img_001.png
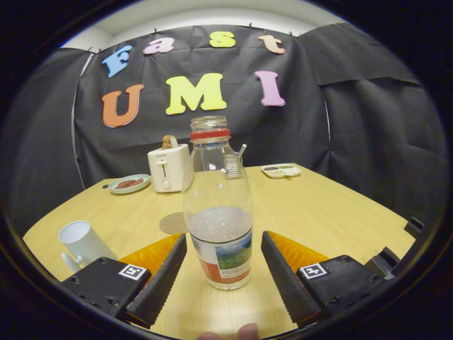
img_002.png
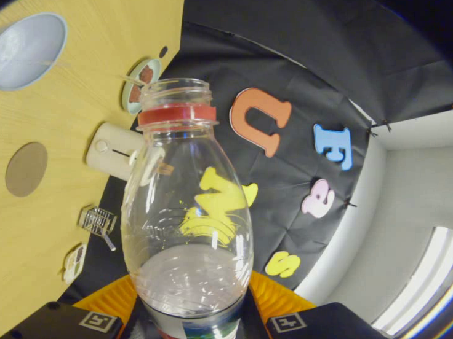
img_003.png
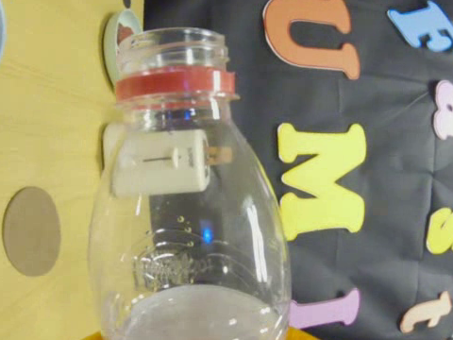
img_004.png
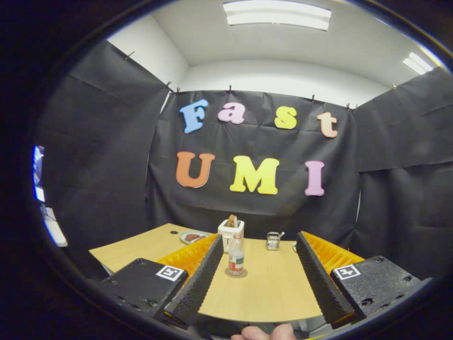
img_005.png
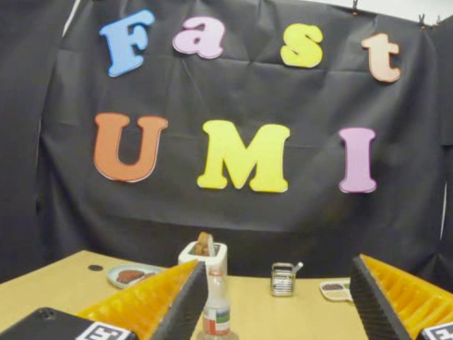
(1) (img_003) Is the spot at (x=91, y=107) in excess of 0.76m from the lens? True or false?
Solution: False.
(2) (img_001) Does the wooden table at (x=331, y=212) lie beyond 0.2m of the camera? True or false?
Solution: True.
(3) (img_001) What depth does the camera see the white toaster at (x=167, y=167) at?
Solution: Roughly 0.485m.
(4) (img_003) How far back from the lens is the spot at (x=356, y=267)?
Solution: Roughly 0.884m.
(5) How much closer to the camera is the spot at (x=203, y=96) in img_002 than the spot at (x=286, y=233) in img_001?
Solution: 0.164m.
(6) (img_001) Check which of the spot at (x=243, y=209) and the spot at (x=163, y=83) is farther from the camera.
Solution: The spot at (x=163, y=83).
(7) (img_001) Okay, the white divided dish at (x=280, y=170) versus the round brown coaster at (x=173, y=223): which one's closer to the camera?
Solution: The round brown coaster.
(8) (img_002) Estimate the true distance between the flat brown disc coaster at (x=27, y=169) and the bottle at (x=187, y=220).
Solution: Roughly 0.341m.
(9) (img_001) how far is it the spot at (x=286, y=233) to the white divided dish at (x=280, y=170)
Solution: Roughly 0.376m.
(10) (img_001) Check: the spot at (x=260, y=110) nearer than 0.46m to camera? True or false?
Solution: False.
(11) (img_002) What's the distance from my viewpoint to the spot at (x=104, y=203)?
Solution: Roughly 0.692m.
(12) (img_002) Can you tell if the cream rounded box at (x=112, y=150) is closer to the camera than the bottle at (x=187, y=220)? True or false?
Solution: False.
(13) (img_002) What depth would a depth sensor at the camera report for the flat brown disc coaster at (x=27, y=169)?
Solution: Roughly 0.214m.
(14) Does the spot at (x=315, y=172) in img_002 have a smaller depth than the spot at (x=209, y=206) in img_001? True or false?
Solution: False.
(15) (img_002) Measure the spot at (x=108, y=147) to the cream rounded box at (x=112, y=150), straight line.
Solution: Roughly 0.013m.
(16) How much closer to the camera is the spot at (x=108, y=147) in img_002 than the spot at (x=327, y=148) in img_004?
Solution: 0.625m.
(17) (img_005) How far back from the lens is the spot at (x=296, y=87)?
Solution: Roughly 1.213m.
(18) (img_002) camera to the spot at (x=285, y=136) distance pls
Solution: Roughly 1.009m.
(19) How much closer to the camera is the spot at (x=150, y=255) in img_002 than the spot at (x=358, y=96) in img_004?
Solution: 1.119m.
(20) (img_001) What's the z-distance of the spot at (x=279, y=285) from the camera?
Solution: Roughly 0.076m.
